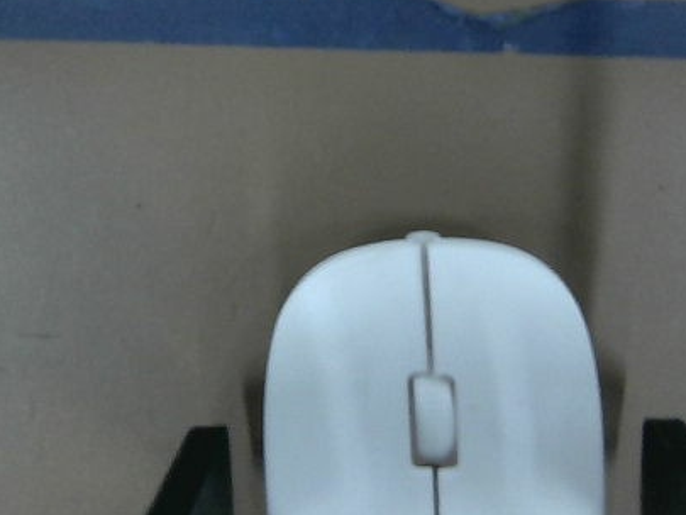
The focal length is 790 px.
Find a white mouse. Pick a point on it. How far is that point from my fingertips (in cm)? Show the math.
Where the fingertips would meet: pixel (432, 449), depth ≈ 16.0 cm
White mouse: pixel (432, 398), depth ≈ 12.9 cm
Forward = object depth - fingertip depth = 12.9 - 16.0 = -3.1 cm
Right of the fingertips ≈ -0.2 cm
Down from the fingertips ≈ -1.9 cm
Straight-line distance = sqrt(forward^2 + right^2 + down^2) = sqrt((-3.1)^2 + (-0.2)^2 + (-1.9)^2) = 3.6 cm
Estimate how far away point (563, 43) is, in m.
0.14
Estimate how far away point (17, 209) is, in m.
0.14
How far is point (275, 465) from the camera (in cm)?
13.2
